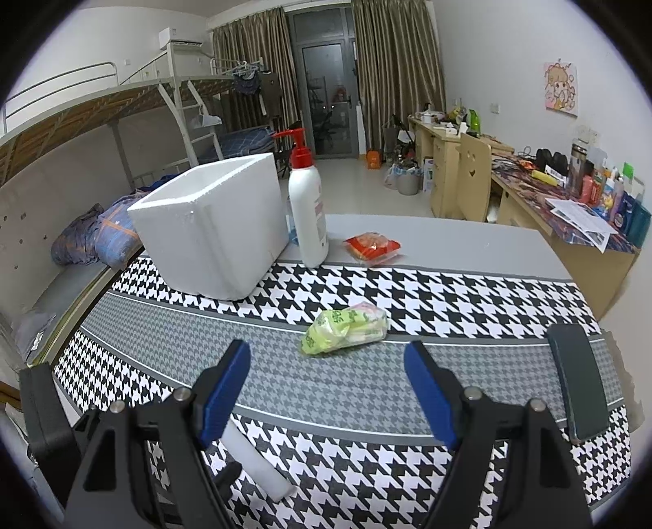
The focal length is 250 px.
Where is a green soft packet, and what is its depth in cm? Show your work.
Position in the image: (346, 328)
Endpoints: (303, 337), (387, 317)
Size in pixels = √((387 − 303)² + (337 − 317)²) = 86 px
True size ≈ 9.2 cm
Depth = focal length × true size ÷ size in pixels = 250 × 9.2 ÷ 86 = 26.7 cm
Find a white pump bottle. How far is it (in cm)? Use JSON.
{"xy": [308, 216], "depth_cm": 32.1}
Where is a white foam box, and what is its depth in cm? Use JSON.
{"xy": [212, 224], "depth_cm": 25.0}
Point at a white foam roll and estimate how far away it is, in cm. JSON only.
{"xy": [255, 466], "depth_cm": 16.3}
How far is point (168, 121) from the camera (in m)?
2.174
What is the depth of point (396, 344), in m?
0.259
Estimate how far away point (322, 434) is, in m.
0.192
